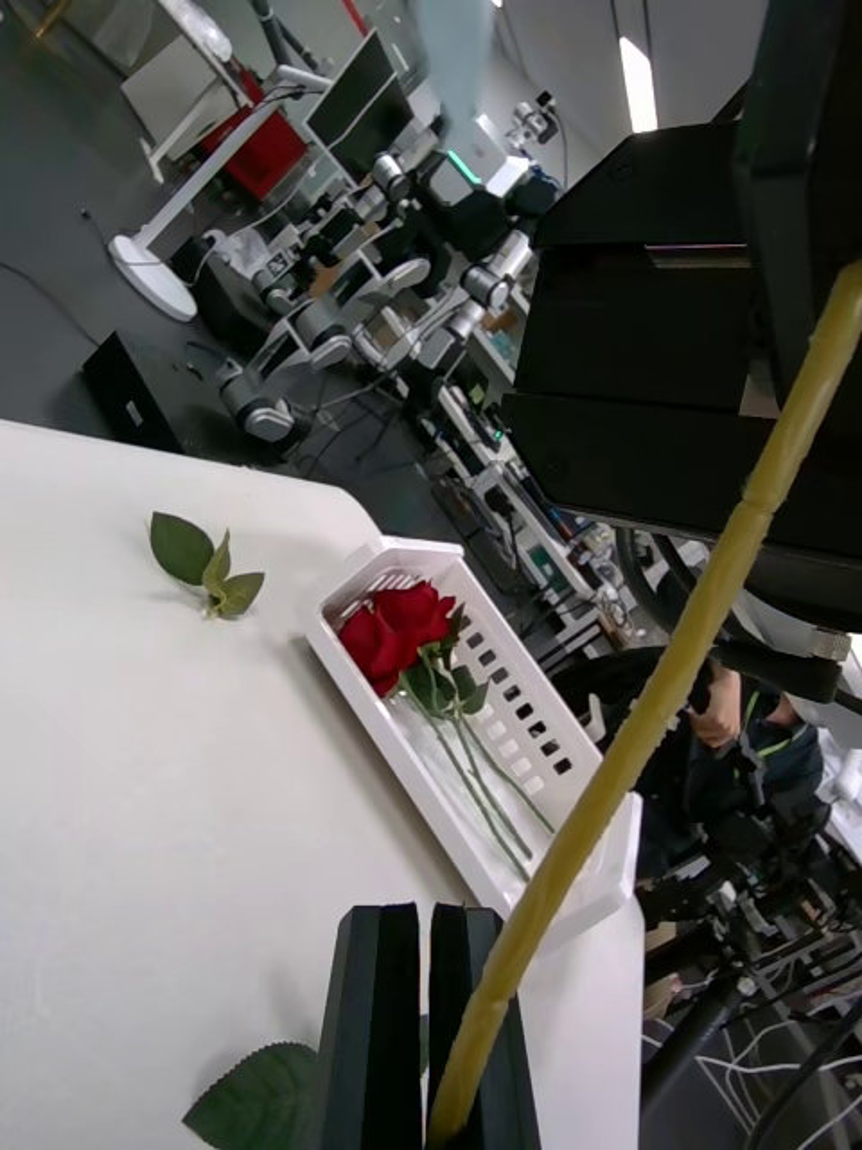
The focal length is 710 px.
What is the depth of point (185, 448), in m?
2.063
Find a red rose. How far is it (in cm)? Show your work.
Pixel: (422, 613)
Edge pixels: (411, 588), (423, 646)
Size in the image = sqrt((423 - 411)^2 + (646 - 588)^2) = 59 px
Real size: about 5.8 cm
Distance from the camera = focal length * real size / size in the image = 710 * 5.8 / 59 = 69.8 cm
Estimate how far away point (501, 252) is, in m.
2.077
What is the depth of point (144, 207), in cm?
395.6
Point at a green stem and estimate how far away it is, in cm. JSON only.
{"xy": [404, 685], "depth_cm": 67.5}
